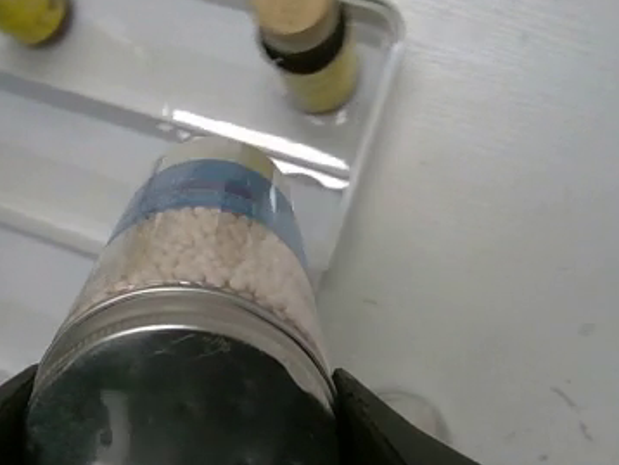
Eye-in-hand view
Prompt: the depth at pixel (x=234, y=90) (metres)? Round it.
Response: 0.39 m

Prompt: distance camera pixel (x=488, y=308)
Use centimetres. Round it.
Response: 38 cm

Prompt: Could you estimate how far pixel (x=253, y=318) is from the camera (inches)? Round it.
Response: 4 in

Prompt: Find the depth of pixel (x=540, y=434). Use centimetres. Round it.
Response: 38 cm

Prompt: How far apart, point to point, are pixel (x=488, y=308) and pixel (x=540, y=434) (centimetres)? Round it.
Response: 8 cm

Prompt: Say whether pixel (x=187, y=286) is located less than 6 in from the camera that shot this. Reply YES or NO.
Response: YES

